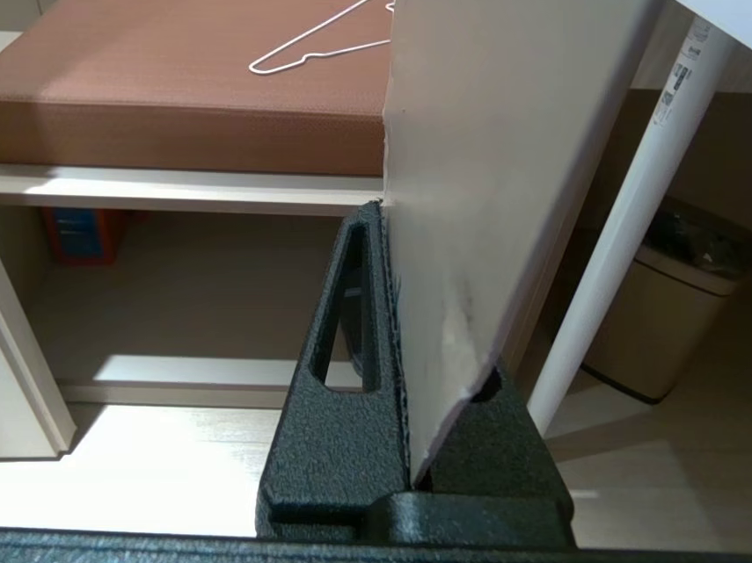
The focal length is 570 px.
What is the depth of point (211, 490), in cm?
81.8
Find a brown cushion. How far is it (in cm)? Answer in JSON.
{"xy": [120, 87], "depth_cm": 64.7}
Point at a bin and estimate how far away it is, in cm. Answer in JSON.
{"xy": [694, 258], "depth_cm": 80.3}
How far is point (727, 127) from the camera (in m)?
1.126
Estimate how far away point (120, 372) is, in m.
0.897
